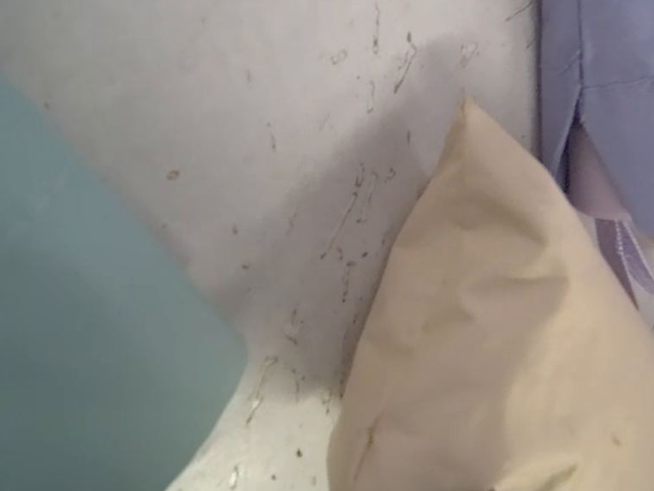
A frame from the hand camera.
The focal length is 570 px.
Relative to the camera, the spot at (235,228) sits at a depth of 11 cm.
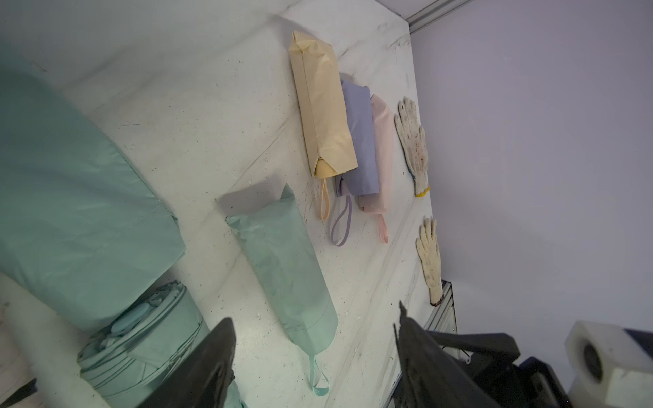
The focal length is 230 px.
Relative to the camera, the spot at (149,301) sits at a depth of 17 cm.
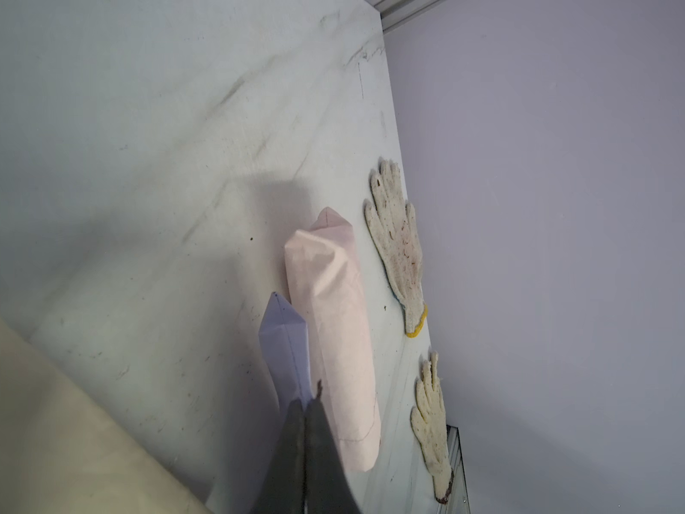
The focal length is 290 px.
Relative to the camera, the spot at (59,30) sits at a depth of 10 cm.
